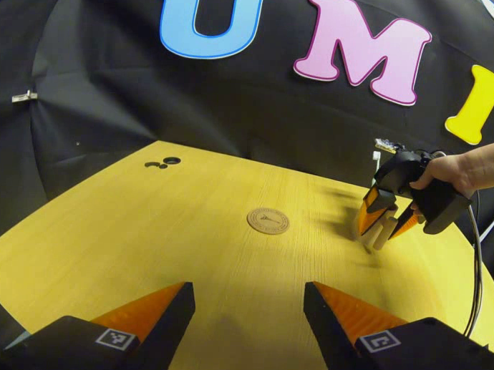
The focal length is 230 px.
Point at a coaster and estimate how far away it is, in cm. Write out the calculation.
Pixel: (268, 220)
Opposite edges: (247, 215), (289, 226)
Size in the image = sqrt((289 - 247)^2 + (226 - 215)^2) = 43 px
True size ≈ 9.0 cm
Distance = focal length * true size / size in the image = 230 * 9.0 / 43 = 48.1 cm
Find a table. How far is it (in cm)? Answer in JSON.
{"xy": [195, 237], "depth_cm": 38.7}
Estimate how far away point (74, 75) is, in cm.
49.6
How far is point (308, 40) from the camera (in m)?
0.451
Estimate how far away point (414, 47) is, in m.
0.391
